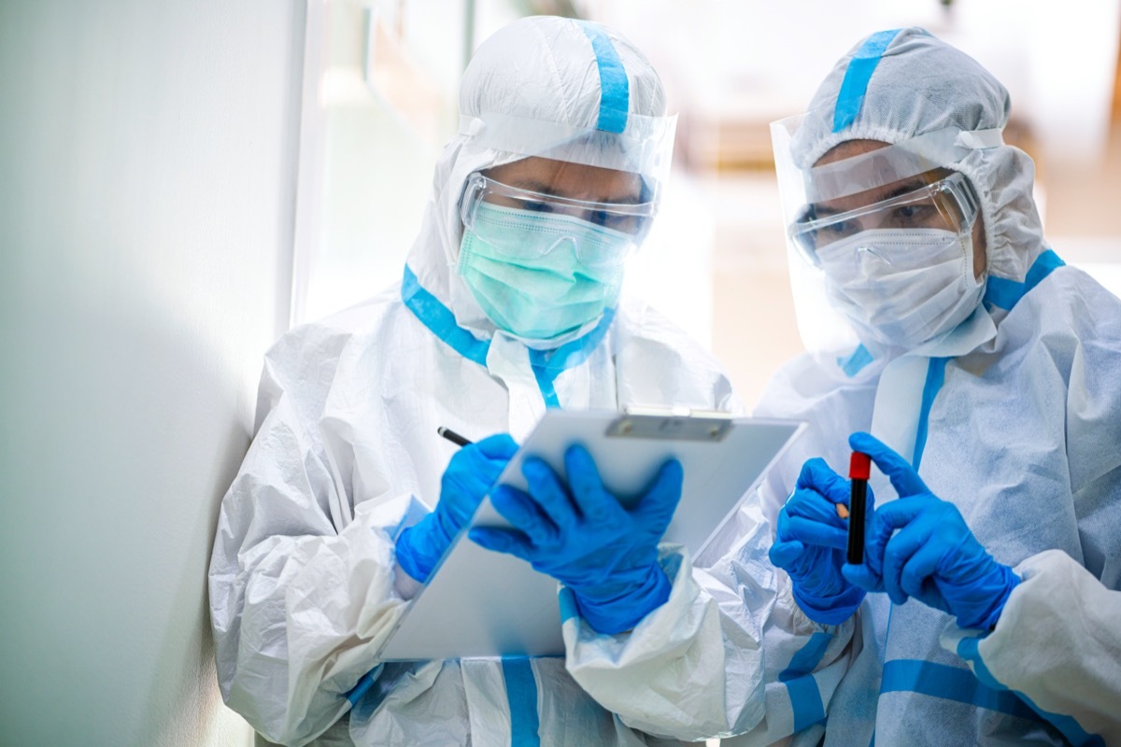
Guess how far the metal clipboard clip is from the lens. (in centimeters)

107 centimeters or so.

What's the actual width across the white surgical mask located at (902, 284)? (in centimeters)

Around 14 centimeters across.

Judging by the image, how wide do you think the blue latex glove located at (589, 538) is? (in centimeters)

12 centimeters

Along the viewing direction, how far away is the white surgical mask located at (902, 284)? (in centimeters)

Its depth is about 138 centimeters.

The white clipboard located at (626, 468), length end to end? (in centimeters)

36 centimeters end to end.

